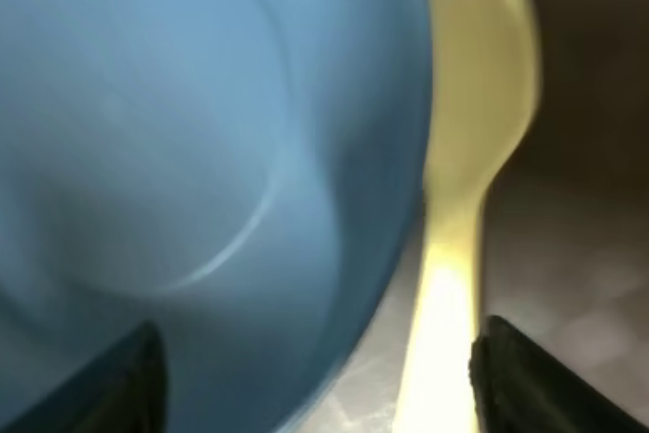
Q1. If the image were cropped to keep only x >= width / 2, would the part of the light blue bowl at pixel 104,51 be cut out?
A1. yes

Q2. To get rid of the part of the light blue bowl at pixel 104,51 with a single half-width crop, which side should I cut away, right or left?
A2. left

